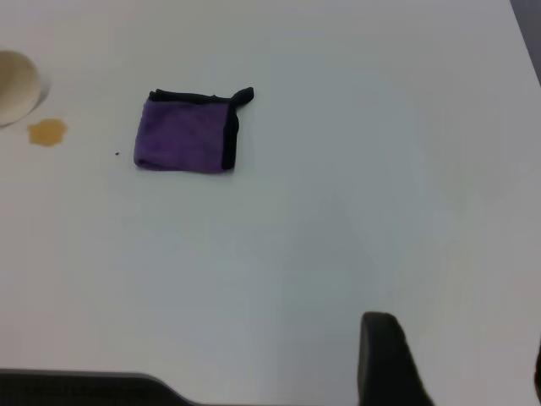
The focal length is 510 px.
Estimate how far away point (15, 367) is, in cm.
46.6
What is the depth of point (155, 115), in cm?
59.3
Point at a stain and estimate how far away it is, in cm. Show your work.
Position in the image: (46, 133)
Edge pixels: (29, 132), (64, 132)
Apparent size = 64 − 29 = 35 px
Physical size ≈ 4.0 cm
Depth = focal length × physical size / apparent size = 510 × 4.0 / 35 = 58.3 cm
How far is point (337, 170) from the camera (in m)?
0.577
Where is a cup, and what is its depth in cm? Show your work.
Position in the image: (19, 76)
Edge pixels: (20, 53), (20, 117)
Apparent size = 117 − 53 = 64 px
Physical size ≈ 8.0 cm
Depth = focal length × physical size / apparent size = 510 × 8.0 / 64 = 63.8 cm
